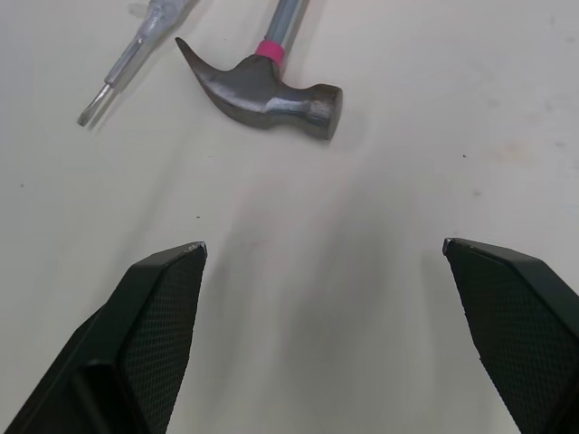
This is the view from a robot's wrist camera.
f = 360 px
Relative to the camera, is point (154, 288) nearer than point (312, 352)? Yes
Is point (374, 187) in excess of 20 centimetres from the lens? No
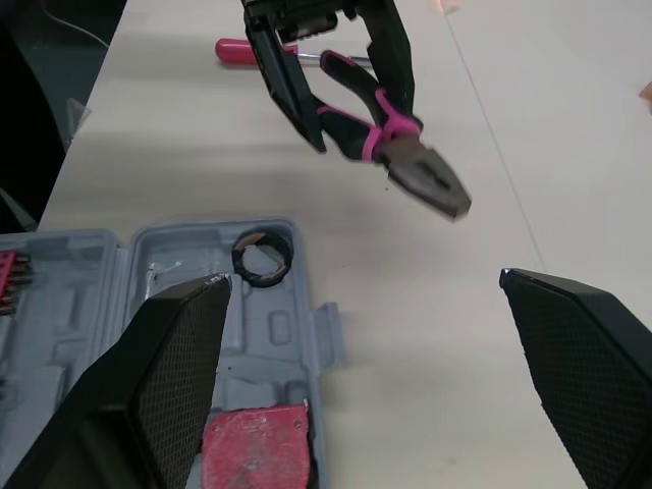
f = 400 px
Relative to the camera, is point (441, 452) nearer than point (165, 375)? No
Is point (317, 108) in excess of 10 centimetres from the lens? Yes
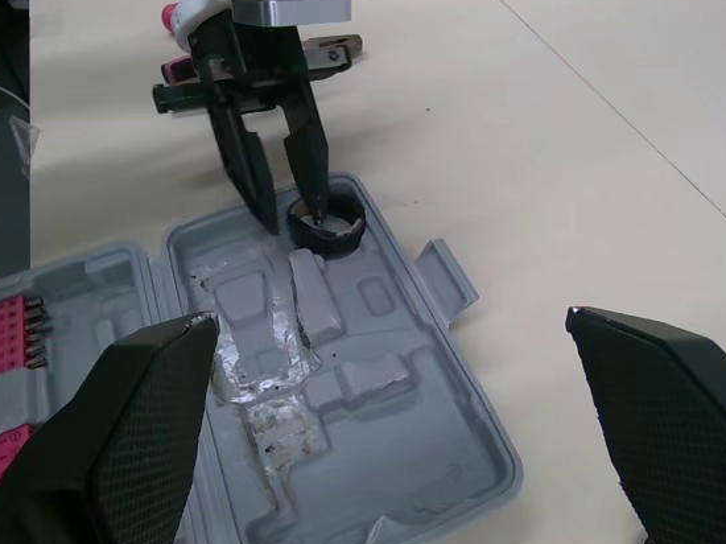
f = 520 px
Relative to the camera, is point (693, 526) nearer than point (328, 181)? Yes
Is point (215, 82) in excess of 19 centimetres from the lens? Yes
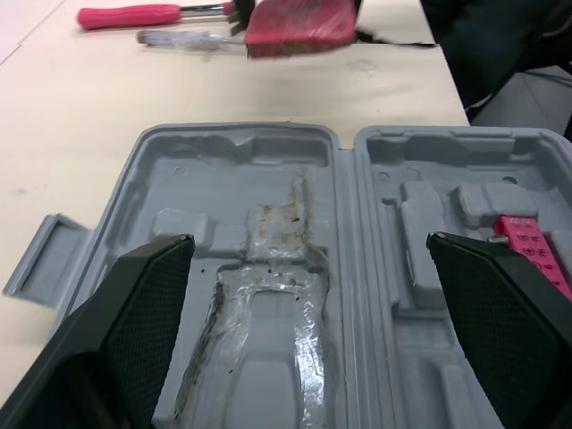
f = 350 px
Relative to the camera, is point (47, 239) nearer than point (321, 413)? No
Is point (274, 307) in excess of 22 centimetres from the lens? No
